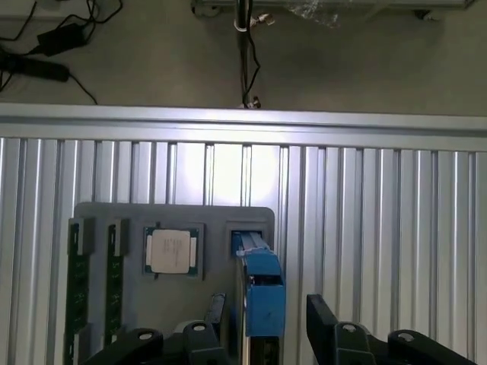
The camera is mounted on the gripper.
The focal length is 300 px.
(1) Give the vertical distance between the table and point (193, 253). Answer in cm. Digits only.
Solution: 2.1
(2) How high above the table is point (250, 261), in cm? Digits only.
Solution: 15.6
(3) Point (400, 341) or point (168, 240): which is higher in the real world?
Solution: point (400, 341)
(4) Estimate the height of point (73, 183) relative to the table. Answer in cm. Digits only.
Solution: 0.0
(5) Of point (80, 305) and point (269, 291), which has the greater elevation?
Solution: point (269, 291)
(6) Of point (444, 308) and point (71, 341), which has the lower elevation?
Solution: point (444, 308)
